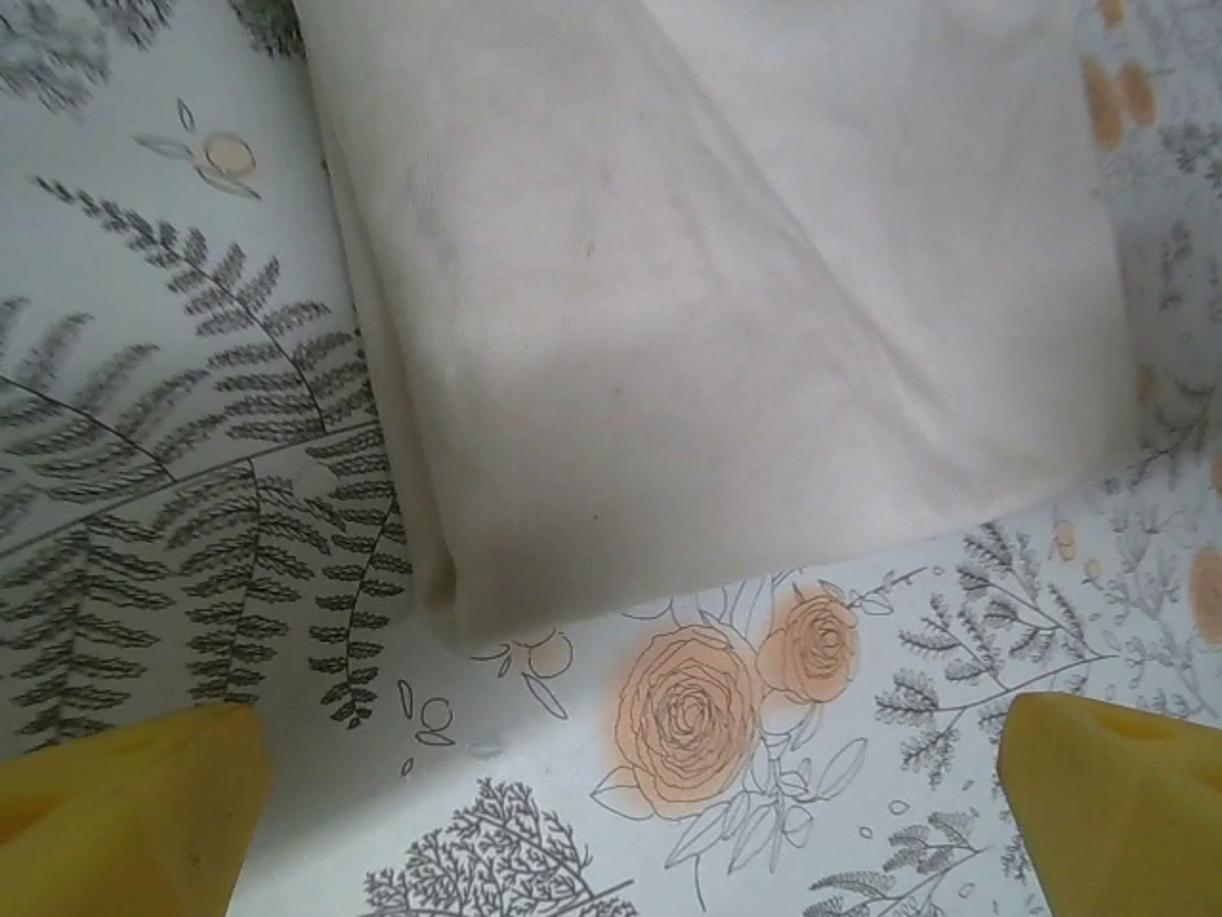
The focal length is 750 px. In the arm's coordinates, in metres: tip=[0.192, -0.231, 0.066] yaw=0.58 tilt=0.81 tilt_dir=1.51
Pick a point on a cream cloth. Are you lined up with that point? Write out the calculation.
Cream cloth: pixel (736, 287)
Spot straight below the gripper: (478, 685)
Error right in the image ≈ 0.039 m
Error up in the image ≈ 0.075 m
Image right, in the arm's axes = (cos(yaw), sin(yaw)) = (cos(0.58), sin(0.58)) = (0.836, 0.548)
Image up, in the arm's axes = (-sin(yaw), cos(yaw)) = (-0.548, 0.836)
Move = error right * image right + error up * image up = 0.039 * (0.836, 0.548) + 0.075 * (-0.548, 0.836) = (-0.008, 0.084) m
Goal = tip + move = (0.192, -0.231) + (-0.008, 0.084) = (0.184, -0.147) m
Length of the move = sqrt((-0.008)^2 + 0.084^2) = 0.084 m
Lined up (within 0.02 m)? 0.084 >= 0.02, so no
